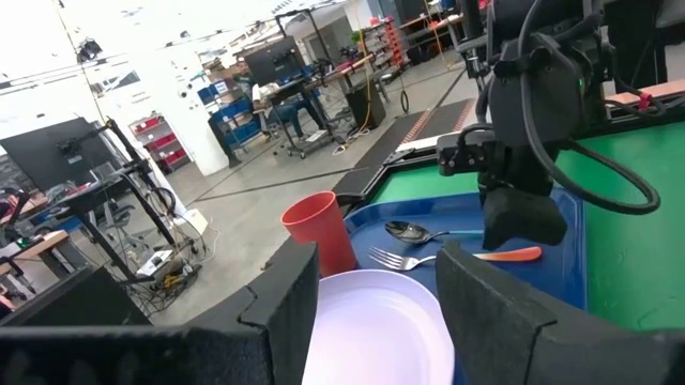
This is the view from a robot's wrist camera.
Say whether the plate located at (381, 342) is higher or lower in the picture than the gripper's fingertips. Lower.
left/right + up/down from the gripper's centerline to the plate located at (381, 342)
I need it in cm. 2.7 to the right, 21.4 down
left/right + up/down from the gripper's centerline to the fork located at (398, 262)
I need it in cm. 6.2 to the right, 19.4 down
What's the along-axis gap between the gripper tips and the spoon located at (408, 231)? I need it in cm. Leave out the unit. 36.8
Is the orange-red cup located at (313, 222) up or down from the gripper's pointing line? down
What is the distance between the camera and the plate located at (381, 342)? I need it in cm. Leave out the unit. 36.4
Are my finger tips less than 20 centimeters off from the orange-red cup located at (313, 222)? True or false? False.
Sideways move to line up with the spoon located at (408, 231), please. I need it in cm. 8.1 to the right
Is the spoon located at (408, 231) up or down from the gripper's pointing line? down
